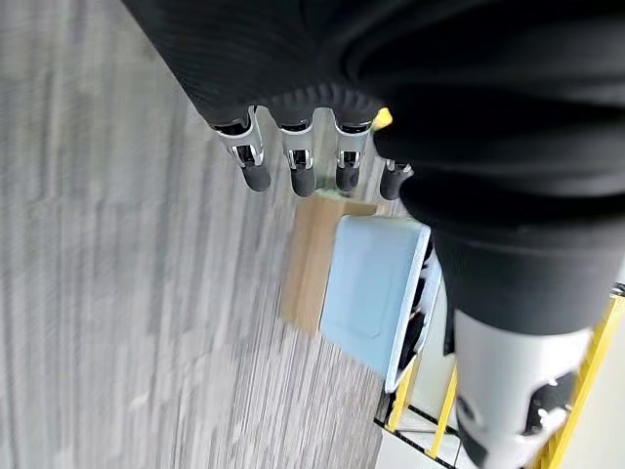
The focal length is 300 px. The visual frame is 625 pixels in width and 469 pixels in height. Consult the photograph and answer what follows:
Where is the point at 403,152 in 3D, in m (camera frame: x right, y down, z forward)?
(0.017, -0.021, 0.063)

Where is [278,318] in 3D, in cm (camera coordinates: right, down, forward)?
(-11.9, 19.3, 89.4)

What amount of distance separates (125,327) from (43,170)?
274mm

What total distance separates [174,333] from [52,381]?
0.637 ft

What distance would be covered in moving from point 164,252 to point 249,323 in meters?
0.32

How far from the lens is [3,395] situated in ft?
1.35

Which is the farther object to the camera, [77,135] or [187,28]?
[77,135]

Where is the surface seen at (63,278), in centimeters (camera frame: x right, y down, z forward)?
(-36.3, 3.8, 43.6)

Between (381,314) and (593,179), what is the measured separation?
0.68 meters

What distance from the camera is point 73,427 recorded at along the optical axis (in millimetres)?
500

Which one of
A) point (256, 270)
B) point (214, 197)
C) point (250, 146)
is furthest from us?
point (256, 270)

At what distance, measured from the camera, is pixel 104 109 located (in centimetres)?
42.2

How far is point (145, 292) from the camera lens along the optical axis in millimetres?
542

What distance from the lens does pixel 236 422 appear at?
86.3cm

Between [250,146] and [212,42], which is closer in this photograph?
[212,42]

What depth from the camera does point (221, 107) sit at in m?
0.10

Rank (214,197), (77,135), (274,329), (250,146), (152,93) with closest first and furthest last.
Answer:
(250,146) → (77,135) → (152,93) → (214,197) → (274,329)

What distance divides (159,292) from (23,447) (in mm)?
286

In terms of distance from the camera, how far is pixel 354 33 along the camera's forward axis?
56 mm

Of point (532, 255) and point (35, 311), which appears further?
point (35, 311)

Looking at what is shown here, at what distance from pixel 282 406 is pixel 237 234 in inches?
26.59

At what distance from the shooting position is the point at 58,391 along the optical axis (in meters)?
0.47

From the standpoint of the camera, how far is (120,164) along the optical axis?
1.497 feet
